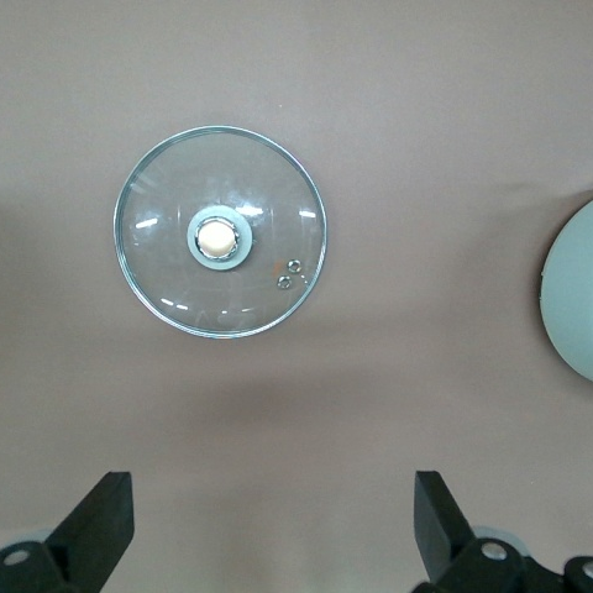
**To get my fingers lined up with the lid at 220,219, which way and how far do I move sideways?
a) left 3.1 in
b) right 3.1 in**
a

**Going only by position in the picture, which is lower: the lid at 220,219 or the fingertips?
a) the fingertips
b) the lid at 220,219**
a

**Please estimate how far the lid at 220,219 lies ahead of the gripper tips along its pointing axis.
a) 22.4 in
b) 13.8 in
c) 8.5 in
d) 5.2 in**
b

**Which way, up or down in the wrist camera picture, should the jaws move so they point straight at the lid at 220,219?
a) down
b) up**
b

